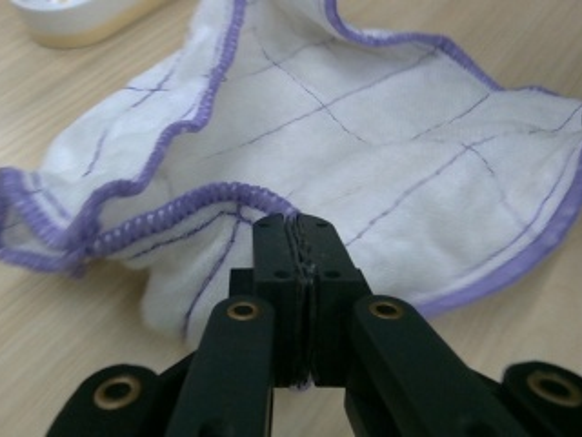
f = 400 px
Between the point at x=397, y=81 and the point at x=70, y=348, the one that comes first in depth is the point at x=70, y=348.
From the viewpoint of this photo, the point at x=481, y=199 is 149 millimetres away.
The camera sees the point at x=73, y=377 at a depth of 134 millimetres.
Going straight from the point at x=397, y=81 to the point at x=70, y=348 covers 199 millimetres.
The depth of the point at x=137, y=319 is 145 millimetres.
